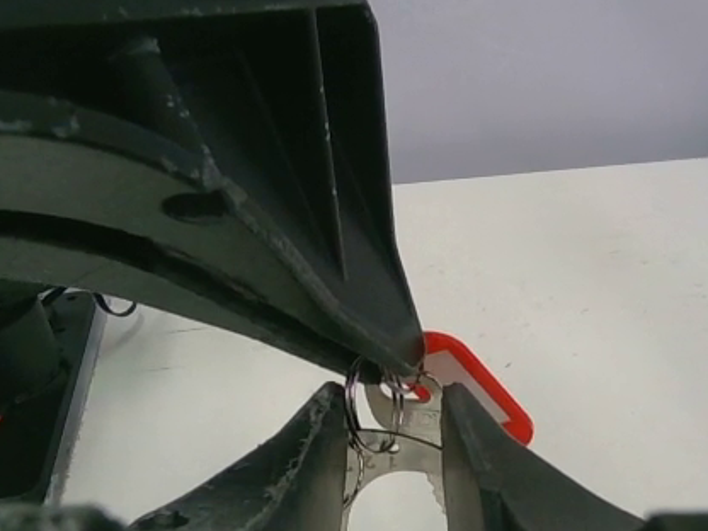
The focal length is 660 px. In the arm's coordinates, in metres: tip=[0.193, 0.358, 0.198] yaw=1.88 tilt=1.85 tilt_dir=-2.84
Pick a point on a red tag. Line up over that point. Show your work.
Red tag: pixel (453, 363)
Spot straight below the gripper: (394, 396)
Gap right in the picture ~ 0.014 m
Gap up in the picture ~ 0.010 m
Picture right, in the arm's axes = (cos(yaw), sin(yaw)) = (cos(1.88), sin(1.88)) = (-0.304, 0.953)
Picture up, in the arm's axes = (-sin(yaw), cos(yaw)) = (-0.953, -0.304)
Move = gap right * picture right + gap up * picture up = 0.014 * (-0.304, 0.953) + 0.010 * (-0.953, -0.304) = (-0.014, 0.010) m
Goal = tip + move = (0.193, 0.358) + (-0.014, 0.010) = (0.179, 0.368) m
Length of the move = sqrt((-0.014)**2 + 0.010**2) = 0.017 m
Lined up already (within 0.02 m)? 0.017 < 0.02, so yes
